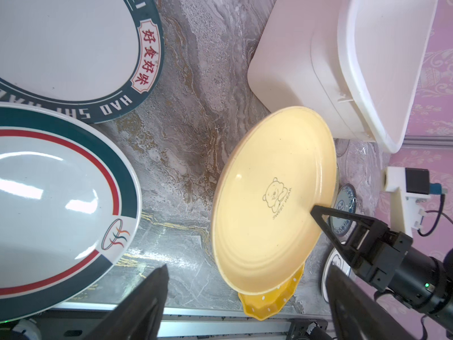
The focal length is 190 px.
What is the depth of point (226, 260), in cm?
18.2
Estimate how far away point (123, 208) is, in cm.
21.8
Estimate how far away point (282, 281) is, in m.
0.248
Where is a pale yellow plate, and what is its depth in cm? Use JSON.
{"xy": [278, 176], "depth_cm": 22.5}
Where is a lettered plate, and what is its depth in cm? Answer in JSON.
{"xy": [59, 195], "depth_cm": 18.9}
